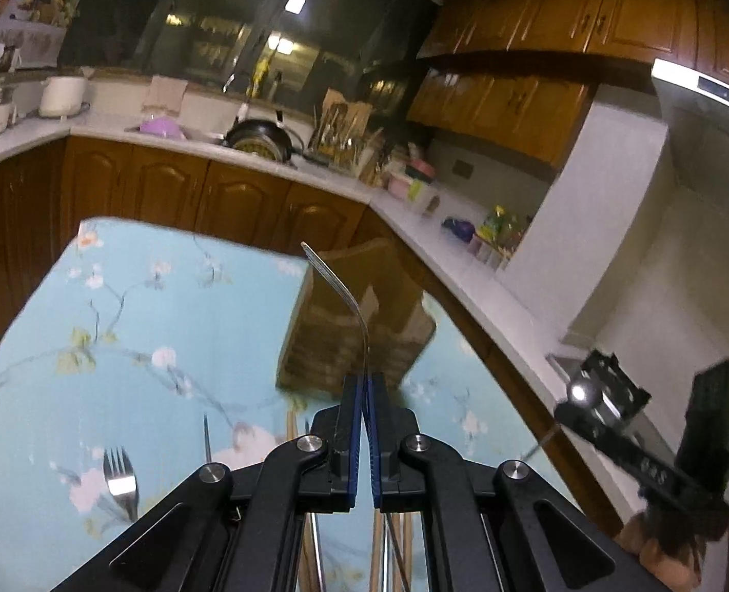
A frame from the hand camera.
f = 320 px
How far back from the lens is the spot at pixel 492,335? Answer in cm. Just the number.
66.9
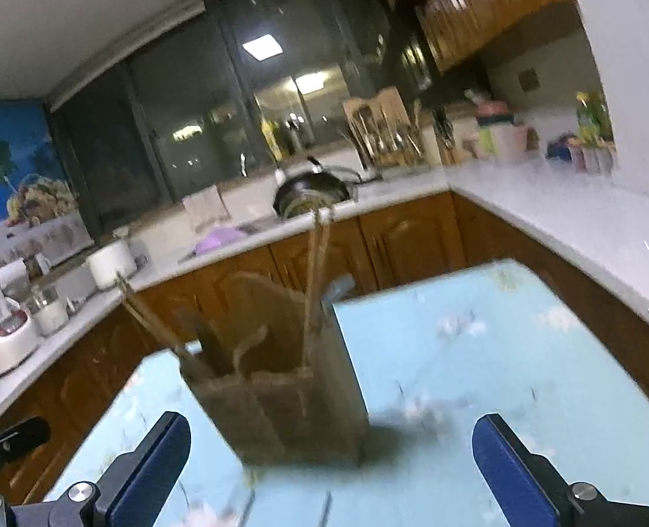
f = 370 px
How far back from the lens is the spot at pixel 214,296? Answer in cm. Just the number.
147.1
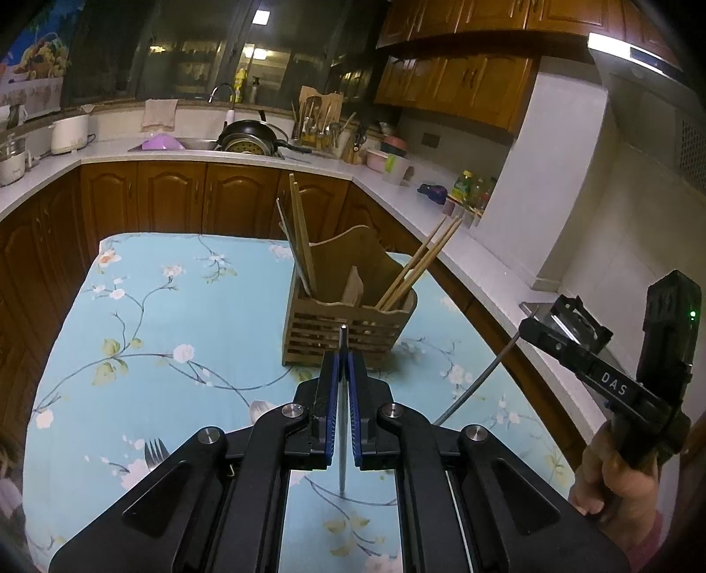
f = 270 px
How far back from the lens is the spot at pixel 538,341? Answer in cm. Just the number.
16.3
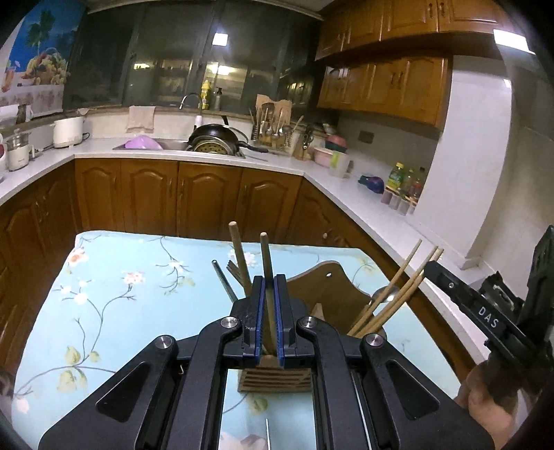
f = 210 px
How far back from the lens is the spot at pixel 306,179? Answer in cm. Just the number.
118.0
